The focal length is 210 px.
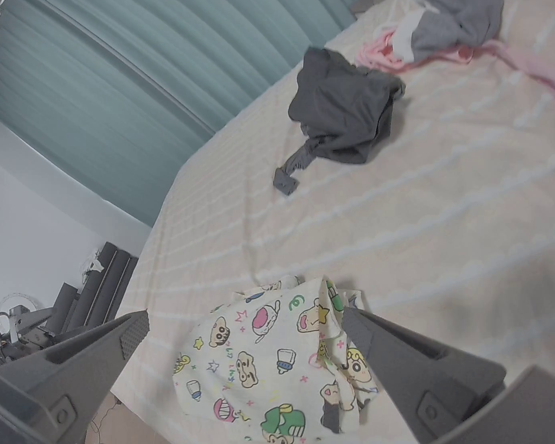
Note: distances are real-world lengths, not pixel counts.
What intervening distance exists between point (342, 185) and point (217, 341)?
328 millimetres

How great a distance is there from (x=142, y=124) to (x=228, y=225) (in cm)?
154.6

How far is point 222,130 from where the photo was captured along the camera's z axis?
48.30 inches

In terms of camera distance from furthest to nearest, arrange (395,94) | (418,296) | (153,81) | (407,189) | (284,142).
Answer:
(153,81) → (284,142) → (395,94) → (407,189) → (418,296)

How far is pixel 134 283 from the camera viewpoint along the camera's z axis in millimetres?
820

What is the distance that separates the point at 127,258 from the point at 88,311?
29.66 inches

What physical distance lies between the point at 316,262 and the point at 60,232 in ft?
8.678

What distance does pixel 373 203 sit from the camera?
0.981 ft

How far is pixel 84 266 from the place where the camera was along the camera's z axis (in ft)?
5.401

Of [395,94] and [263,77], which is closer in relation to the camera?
[395,94]

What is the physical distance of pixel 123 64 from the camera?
994 millimetres

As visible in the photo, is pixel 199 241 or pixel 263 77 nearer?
pixel 199 241

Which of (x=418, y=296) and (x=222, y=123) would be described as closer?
(x=418, y=296)

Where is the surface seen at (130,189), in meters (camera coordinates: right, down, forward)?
(-1.611, -0.352, 1.920)

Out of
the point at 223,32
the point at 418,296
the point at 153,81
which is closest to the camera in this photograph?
the point at 418,296

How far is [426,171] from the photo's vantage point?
26.1cm

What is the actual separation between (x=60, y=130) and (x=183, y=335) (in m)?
2.363

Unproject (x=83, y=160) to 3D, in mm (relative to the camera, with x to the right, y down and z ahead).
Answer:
(-2002, -640, 1530)

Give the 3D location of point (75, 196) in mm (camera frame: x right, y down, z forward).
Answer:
(-2287, -268, 1672)

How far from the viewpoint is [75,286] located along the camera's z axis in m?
1.519

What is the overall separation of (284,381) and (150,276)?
27.40 inches

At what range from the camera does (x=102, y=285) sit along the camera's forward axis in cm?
168.2

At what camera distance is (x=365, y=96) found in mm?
295
